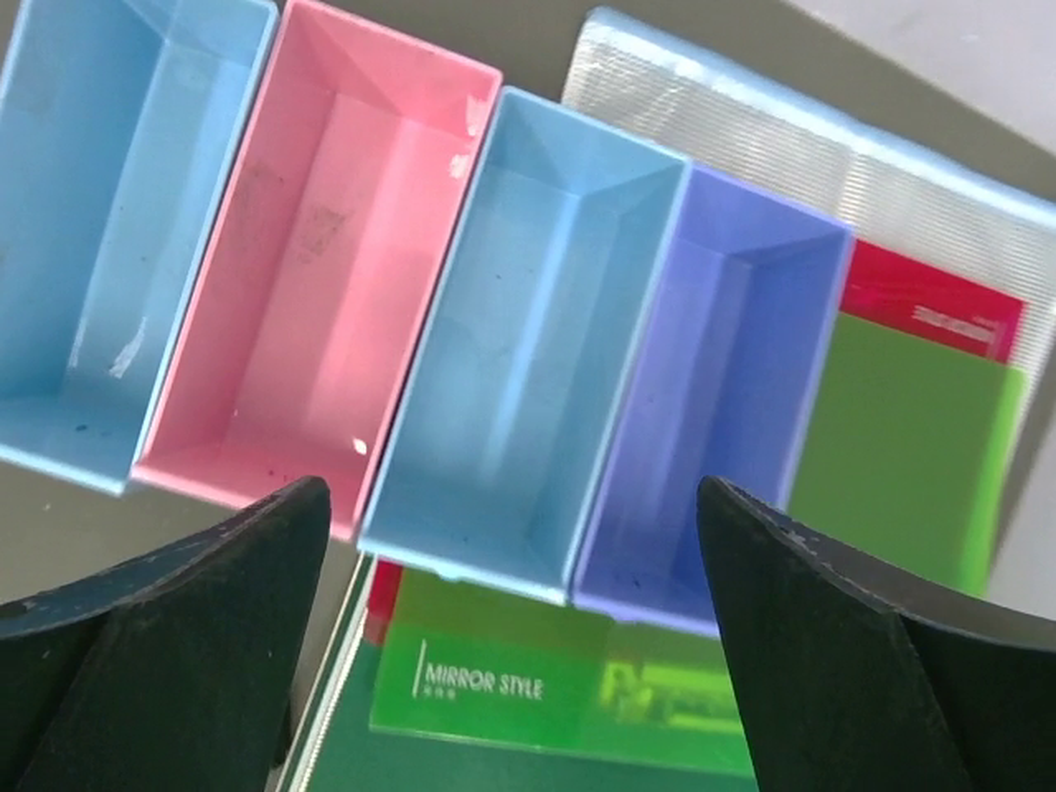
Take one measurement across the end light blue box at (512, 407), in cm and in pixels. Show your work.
Actual size ≈ 16.8 cm
Endpoints: (459, 578), (600, 124)
Size in the image = sqrt((600 - 459)^2 + (578 - 124)^2) = 475 px
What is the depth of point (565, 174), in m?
0.279
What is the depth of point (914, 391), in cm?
34.7
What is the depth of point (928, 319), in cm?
34.8
